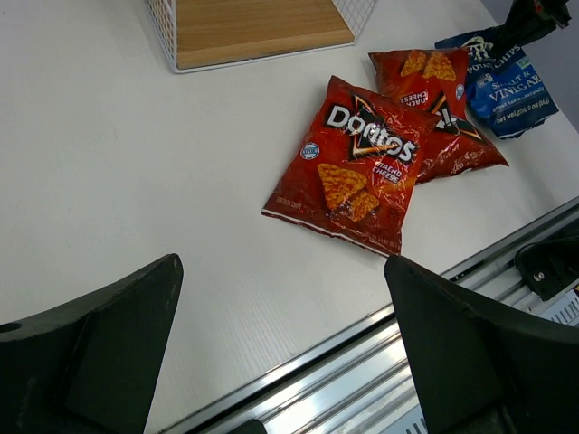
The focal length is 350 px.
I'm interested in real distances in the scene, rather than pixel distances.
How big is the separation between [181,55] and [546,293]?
596 mm

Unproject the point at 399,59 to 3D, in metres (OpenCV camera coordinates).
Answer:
(0.160, -0.238, 0.518)

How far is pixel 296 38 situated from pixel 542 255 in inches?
19.11

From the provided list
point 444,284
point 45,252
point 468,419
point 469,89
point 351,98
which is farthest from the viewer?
point 469,89

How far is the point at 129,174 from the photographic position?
398 millimetres

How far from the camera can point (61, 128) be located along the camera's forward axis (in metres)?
0.395

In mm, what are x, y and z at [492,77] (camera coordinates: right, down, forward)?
(323, -229, 559)

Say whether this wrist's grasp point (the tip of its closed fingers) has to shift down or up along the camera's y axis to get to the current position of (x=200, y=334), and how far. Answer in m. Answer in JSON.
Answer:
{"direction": "down", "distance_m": 0.098}

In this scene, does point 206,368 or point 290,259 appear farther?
point 290,259

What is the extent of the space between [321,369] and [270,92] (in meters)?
0.364

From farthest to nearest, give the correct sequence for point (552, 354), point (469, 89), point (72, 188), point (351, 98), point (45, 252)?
point (469, 89) > point (351, 98) > point (72, 188) > point (45, 252) > point (552, 354)

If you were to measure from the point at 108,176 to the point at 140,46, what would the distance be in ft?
0.640

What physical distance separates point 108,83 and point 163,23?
0.103m

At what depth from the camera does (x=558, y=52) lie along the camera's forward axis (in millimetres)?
704

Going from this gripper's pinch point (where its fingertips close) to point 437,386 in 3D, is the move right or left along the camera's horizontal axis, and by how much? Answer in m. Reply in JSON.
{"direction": "right", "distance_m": 0.045}

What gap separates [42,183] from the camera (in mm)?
369

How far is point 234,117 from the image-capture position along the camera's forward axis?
0.463m

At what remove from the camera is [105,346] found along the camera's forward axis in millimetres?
87

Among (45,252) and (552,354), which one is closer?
(552,354)

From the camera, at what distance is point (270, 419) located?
0.349 metres

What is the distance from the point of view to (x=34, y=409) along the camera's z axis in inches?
2.57

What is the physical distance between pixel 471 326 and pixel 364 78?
0.538 m

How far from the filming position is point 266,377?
0.363 m

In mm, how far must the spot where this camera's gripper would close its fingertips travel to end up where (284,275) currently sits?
260

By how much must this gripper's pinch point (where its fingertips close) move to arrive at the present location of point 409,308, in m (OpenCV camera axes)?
(0.044, 0.012, -0.023)

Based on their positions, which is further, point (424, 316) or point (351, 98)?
point (351, 98)

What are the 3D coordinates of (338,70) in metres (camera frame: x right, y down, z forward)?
(0.074, -0.232, 0.545)
